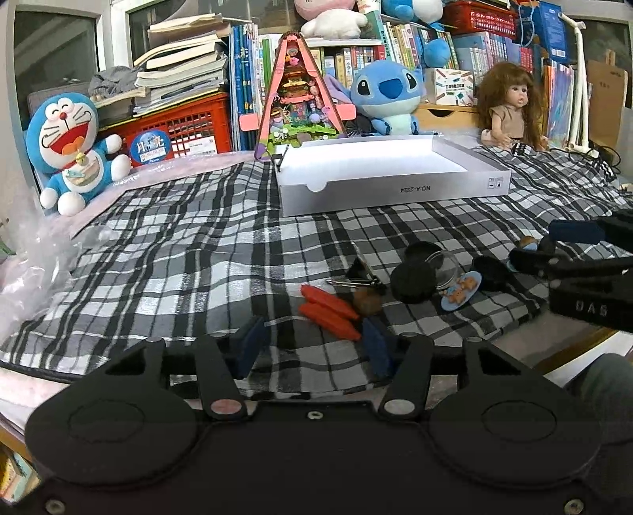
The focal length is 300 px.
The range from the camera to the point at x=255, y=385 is 138 mm.
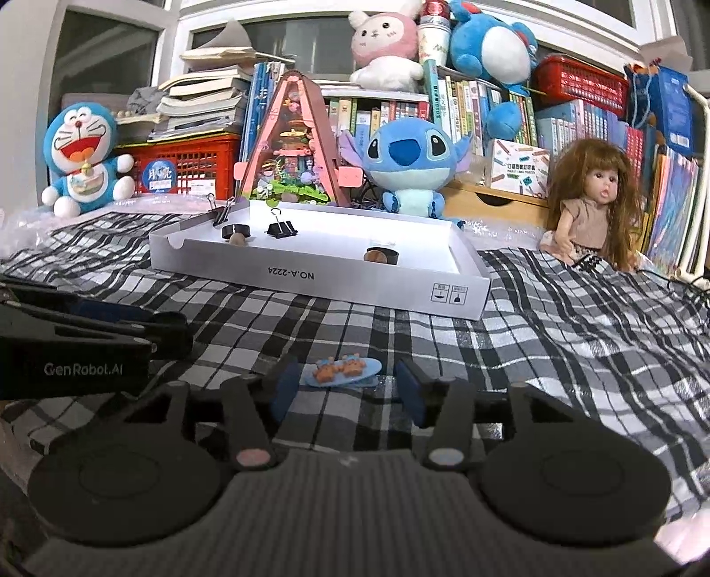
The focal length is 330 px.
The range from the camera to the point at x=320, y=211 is 456 mm.
